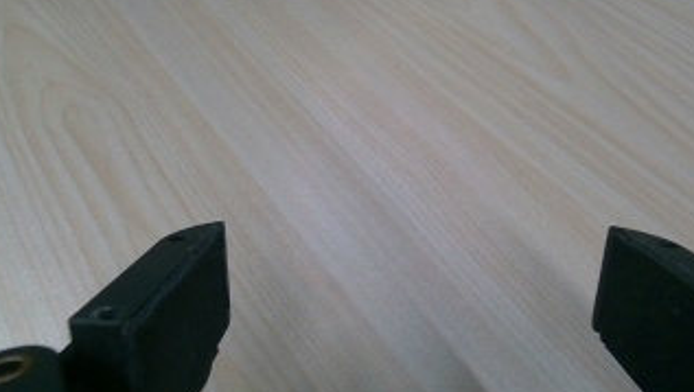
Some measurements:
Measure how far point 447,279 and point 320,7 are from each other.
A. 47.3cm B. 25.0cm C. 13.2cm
C

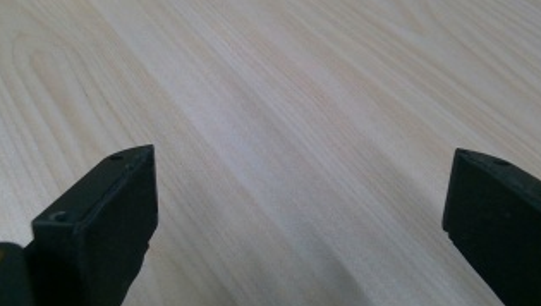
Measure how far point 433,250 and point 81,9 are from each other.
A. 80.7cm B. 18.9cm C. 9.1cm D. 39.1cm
B

